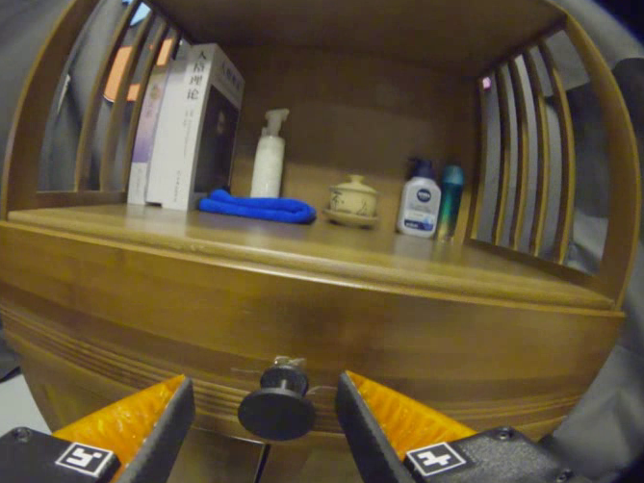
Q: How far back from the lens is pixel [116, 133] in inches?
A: 12.3 in.
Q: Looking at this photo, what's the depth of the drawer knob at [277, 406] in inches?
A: The camera is 4.4 in from the drawer knob at [277, 406].
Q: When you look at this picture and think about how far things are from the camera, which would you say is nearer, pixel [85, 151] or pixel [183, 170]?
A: Pixel [85, 151].
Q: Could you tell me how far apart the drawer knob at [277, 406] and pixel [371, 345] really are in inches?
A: Best guess: 2.5 in.
